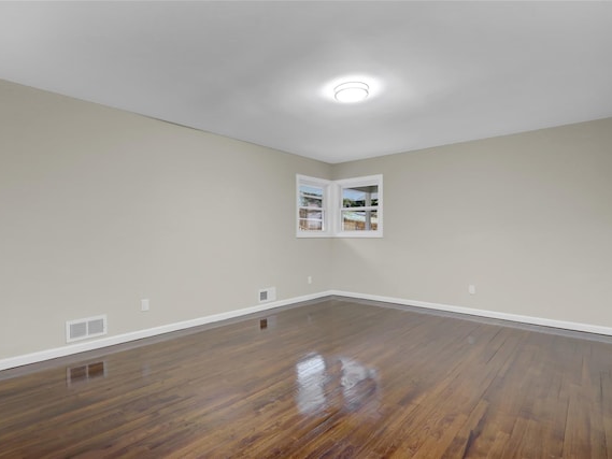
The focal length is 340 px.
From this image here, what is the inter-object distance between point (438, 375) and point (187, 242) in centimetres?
316

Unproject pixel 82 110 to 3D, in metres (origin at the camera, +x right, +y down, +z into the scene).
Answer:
(-2.27, -1.21, 3.35)

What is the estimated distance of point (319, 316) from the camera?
15.8 ft

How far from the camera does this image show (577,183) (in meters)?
4.22

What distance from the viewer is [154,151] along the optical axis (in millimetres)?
3935

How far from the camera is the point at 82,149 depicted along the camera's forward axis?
335 cm

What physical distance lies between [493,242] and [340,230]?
2.65 meters

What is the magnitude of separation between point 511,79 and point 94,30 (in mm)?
3298

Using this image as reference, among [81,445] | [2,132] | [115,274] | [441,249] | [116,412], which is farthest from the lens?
[441,249]

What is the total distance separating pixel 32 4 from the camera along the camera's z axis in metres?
1.96

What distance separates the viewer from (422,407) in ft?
7.58

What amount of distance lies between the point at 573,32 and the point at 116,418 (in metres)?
3.96

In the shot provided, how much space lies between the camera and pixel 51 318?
3.12 metres

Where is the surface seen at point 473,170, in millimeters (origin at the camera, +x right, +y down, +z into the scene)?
(2451, -865, 4988)

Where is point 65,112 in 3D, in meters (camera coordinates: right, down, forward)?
(-2.36, -1.15, 3.24)

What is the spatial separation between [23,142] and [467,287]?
5596 millimetres

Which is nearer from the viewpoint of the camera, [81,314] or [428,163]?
[81,314]

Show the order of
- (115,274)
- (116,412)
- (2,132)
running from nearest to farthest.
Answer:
(116,412) → (2,132) → (115,274)

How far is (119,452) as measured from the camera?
1800mm

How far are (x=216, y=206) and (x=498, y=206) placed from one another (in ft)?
12.9

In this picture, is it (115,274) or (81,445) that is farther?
(115,274)

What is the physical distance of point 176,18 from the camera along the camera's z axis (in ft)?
6.94
